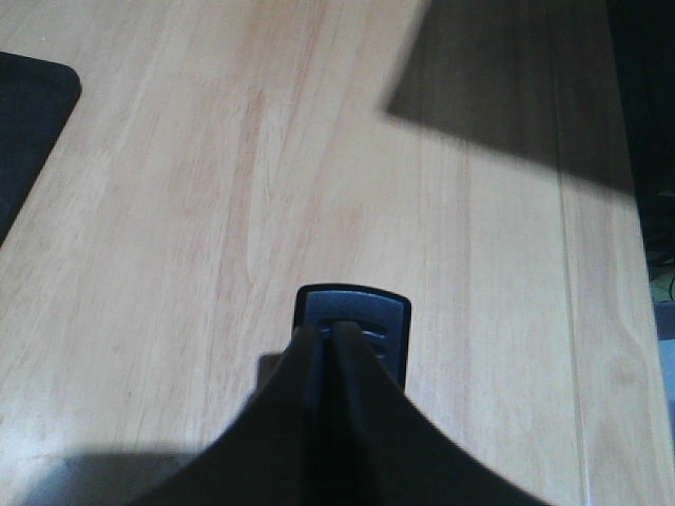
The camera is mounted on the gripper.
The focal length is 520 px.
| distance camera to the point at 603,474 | 206 millimetres. |
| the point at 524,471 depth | 203 millimetres. |
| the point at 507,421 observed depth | 211 millimetres. |
